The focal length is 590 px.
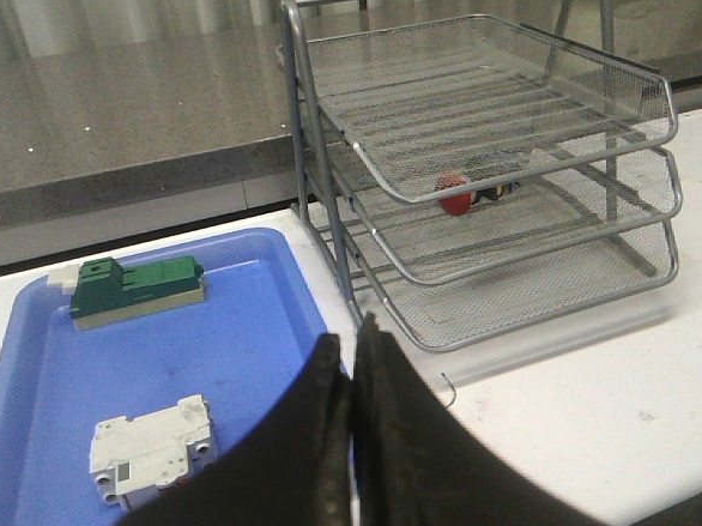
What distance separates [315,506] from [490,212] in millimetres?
615

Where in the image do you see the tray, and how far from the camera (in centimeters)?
[250,327], 53.8 centimeters

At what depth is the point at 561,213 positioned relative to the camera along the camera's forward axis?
0.64 m

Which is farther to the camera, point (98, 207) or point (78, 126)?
point (78, 126)

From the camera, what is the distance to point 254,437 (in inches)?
3.19

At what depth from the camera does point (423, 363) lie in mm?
487

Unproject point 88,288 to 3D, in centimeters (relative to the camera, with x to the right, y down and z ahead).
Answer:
(-23.7, 2.2, 53.8)

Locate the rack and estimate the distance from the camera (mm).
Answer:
(489, 183), 418 mm

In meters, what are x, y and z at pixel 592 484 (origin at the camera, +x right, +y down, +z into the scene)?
(0.155, 0.142, 0.383)

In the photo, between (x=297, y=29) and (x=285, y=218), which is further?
(x=285, y=218)

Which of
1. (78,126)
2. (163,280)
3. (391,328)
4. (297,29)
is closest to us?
(297,29)

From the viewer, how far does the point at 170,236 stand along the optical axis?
69.5 cm

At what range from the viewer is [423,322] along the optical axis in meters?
0.52

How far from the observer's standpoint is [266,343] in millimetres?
519

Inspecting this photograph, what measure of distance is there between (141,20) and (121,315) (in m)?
0.78

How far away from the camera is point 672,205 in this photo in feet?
1.54

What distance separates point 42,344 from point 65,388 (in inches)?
2.67

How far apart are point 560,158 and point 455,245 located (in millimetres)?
185

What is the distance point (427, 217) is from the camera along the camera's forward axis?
653 mm

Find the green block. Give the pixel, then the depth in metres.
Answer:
[135,286], 0.554 metres
